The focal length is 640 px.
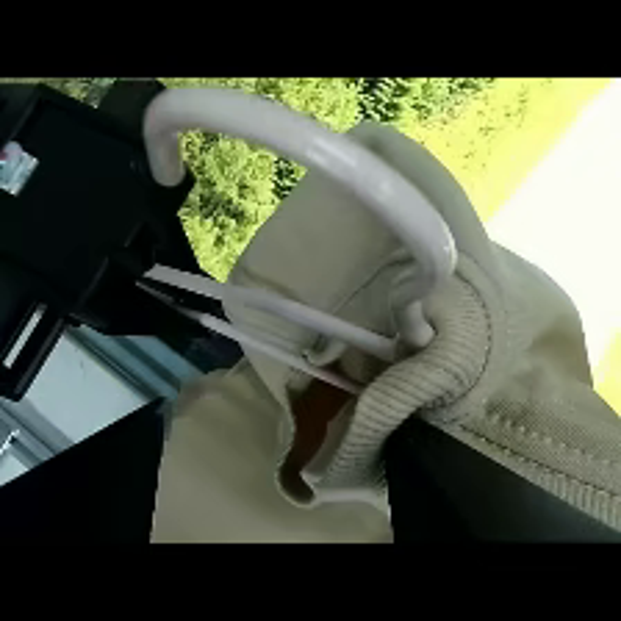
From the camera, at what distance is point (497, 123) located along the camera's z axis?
1.374ft

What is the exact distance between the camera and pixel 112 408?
49.9cm

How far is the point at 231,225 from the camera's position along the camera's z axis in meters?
0.459

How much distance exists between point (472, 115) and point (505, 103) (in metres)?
0.021

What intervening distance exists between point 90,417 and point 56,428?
0.104ft

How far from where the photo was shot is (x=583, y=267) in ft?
1.328

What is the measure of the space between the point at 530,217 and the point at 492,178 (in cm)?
3.6

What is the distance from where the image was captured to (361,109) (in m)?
0.441

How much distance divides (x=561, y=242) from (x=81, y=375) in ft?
1.193

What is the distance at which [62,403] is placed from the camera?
515 millimetres

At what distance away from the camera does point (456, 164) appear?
1.397 ft

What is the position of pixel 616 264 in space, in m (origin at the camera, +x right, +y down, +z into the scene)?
(0.217, -0.050, 0.400)

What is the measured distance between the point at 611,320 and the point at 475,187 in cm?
12.1

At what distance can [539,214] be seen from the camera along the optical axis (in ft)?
1.349

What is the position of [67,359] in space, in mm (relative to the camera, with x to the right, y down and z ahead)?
(-163, 11, 513)

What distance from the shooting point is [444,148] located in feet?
1.402

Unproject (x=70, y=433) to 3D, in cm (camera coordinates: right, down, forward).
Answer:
(-15.9, 7.1, 51.0)

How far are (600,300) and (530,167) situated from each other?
96 millimetres
